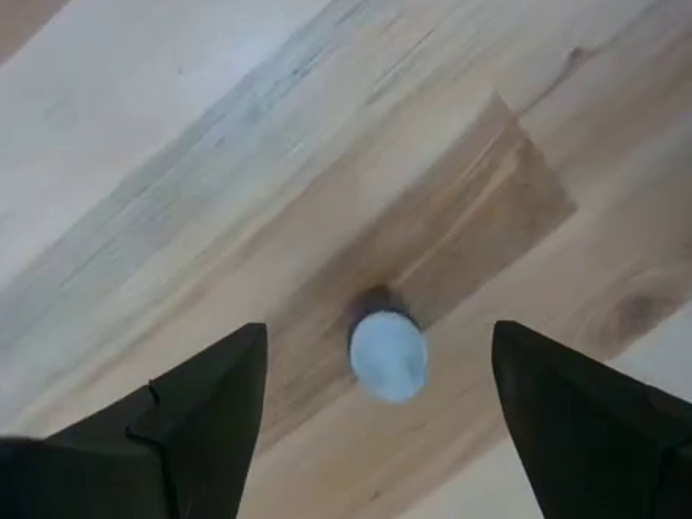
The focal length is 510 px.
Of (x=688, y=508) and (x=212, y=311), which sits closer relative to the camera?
(x=688, y=508)

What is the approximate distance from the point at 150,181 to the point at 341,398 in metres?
0.086

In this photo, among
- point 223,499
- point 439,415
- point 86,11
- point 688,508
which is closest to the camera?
point 688,508

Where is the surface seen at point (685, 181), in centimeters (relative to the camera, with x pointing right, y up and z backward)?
(9.8, 2.3, -14.6)

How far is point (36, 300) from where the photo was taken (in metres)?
0.147

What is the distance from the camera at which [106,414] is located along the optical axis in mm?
66

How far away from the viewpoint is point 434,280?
14.9 centimetres

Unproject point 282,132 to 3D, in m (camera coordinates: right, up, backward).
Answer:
(-0.018, 0.035, -0.141)

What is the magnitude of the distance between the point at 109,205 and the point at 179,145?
0.089 ft

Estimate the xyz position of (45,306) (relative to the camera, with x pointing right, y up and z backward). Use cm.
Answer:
(-8.9, -1.4, -14.8)

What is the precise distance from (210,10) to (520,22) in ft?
0.276

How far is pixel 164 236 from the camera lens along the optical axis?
145 mm

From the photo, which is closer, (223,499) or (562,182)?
(223,499)

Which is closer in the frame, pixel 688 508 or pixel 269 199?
pixel 688 508

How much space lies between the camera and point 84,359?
0.151 m

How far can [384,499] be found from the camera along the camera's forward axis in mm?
162

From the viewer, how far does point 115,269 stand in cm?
14.6

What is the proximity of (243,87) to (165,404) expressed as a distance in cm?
9.7

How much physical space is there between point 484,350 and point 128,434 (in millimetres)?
116

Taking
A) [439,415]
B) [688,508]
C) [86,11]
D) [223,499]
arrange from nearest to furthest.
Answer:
[688,508]
[223,499]
[86,11]
[439,415]

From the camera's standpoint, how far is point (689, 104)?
0.467 feet

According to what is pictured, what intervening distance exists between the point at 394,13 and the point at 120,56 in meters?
0.076

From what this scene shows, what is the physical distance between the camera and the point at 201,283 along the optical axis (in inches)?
5.81
